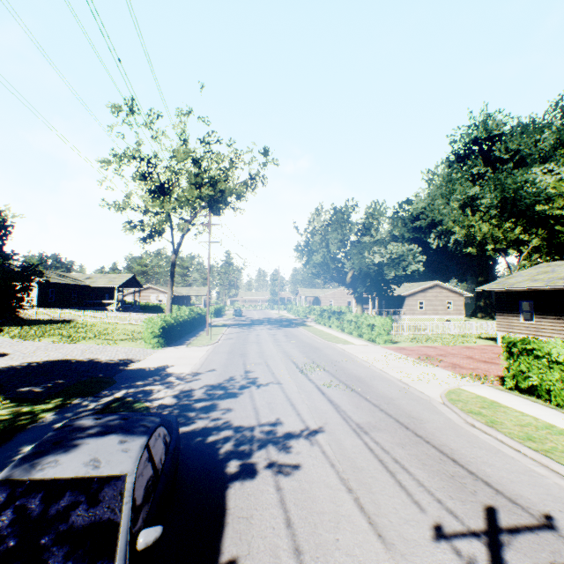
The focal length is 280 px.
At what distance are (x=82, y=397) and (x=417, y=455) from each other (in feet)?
34.8

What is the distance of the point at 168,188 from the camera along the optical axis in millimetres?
29422

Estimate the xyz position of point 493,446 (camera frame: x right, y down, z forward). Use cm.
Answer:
(515, 399, 685)

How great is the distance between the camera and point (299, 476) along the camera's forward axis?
5.61 m

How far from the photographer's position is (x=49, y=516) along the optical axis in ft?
8.90

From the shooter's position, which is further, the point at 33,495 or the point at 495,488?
the point at 495,488

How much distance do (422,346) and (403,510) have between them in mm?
18921

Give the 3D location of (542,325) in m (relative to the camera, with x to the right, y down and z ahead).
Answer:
(17.59, 2.95, 19.05)

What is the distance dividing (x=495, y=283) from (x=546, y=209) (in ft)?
97.7

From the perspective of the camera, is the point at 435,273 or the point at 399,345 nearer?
the point at 399,345

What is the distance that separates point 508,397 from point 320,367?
7.62m

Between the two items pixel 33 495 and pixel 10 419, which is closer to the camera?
pixel 33 495

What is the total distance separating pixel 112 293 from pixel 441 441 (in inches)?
2371

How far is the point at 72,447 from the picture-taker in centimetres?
349

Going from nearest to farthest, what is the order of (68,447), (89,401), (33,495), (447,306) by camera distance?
1. (33,495)
2. (68,447)
3. (89,401)
4. (447,306)

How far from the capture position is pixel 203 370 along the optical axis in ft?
45.3

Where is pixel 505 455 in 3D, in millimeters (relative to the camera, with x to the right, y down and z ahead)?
(5118, 3967, 6461)

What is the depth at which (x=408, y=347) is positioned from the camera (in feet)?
69.1

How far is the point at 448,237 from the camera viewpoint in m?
52.8

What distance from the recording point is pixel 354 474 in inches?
224

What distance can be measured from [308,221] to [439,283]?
28.5 metres

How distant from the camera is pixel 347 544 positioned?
4.06 m

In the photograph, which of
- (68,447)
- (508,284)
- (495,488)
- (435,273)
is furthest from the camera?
(435,273)
